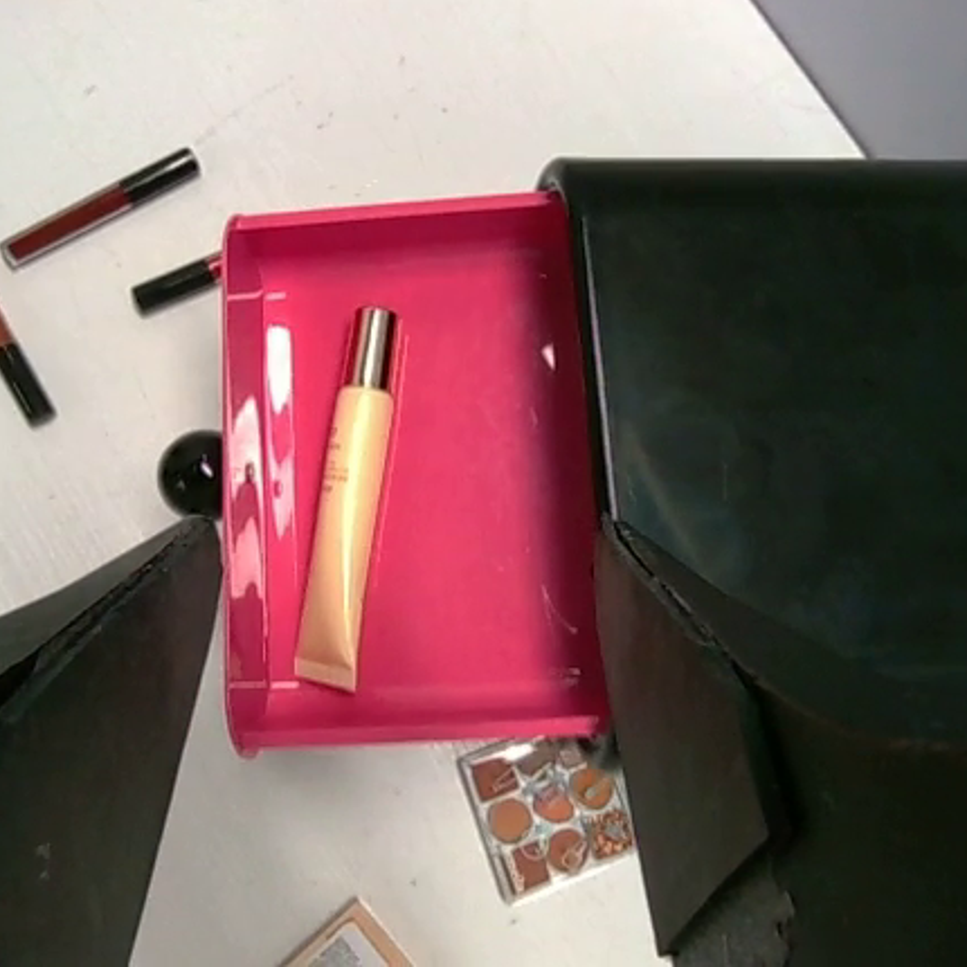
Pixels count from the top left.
gripper to the beige tube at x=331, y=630: go left or go right?
Relative to my fingers, the beige tube is on my left.

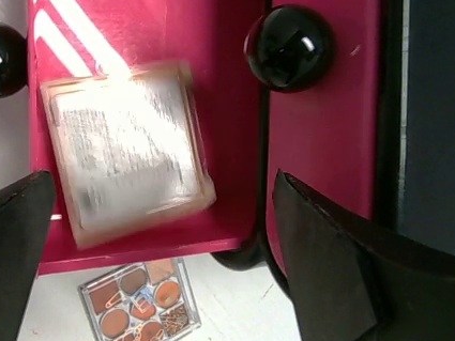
gripper to the small brown-pan palette: go left or go right?
Relative to my fingers, the small brown-pan palette is on my left.

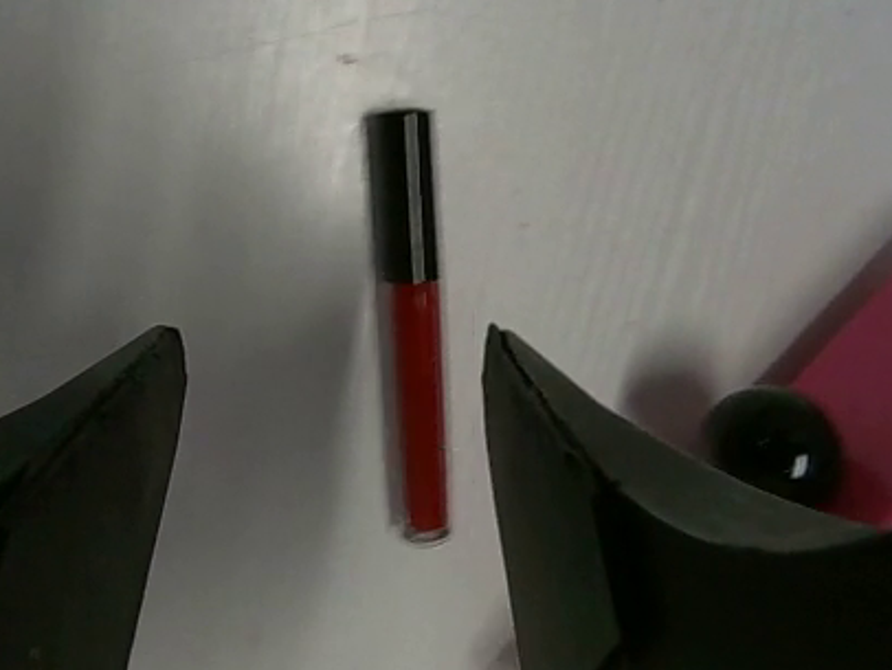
gripper to the black knob: go left or go right?
Relative to my fingers, the black knob is on my right.

